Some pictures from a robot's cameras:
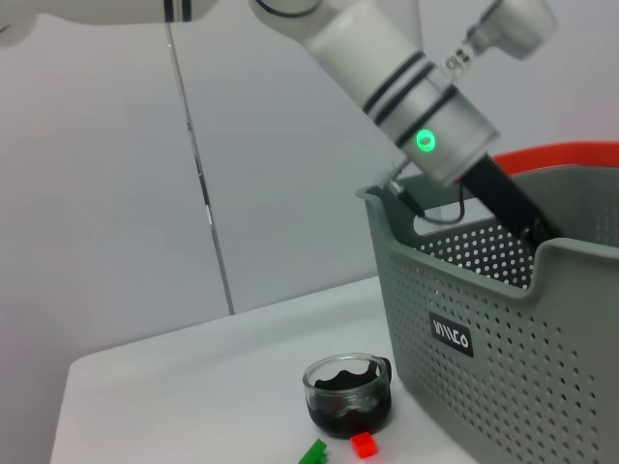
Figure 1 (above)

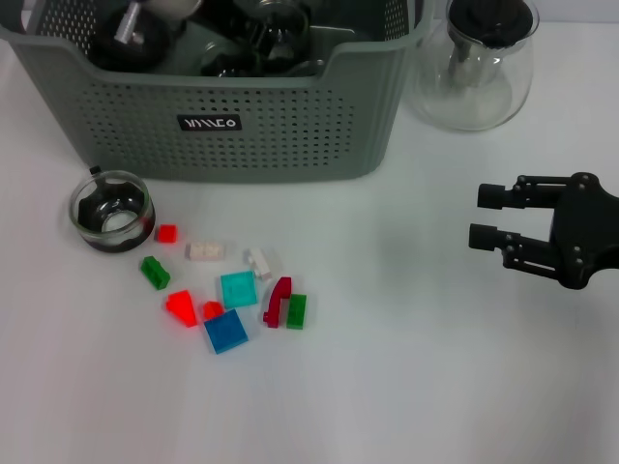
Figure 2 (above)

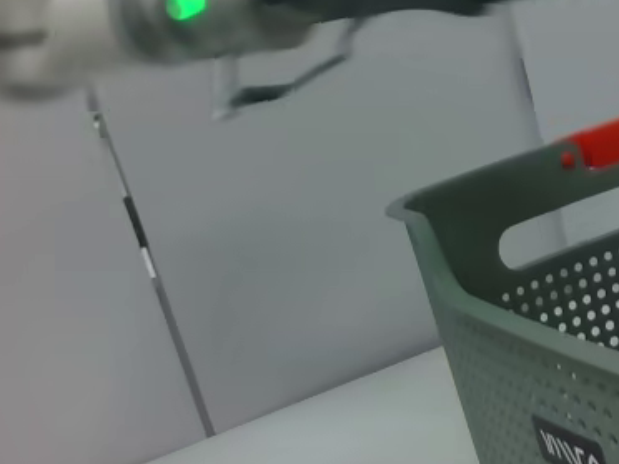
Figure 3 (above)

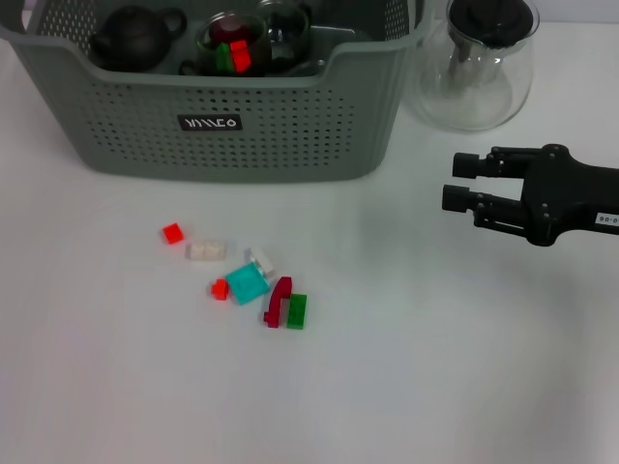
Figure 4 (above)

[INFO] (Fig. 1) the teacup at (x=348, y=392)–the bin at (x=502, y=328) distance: 7.0 in
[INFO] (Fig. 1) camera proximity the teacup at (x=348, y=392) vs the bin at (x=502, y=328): the bin
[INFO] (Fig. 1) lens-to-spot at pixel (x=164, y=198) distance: 33.2 in
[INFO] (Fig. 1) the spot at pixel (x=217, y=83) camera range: 32.8 in
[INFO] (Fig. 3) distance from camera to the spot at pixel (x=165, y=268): 33.7 in
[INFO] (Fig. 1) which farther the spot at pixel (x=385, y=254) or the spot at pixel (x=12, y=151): the spot at pixel (x=12, y=151)
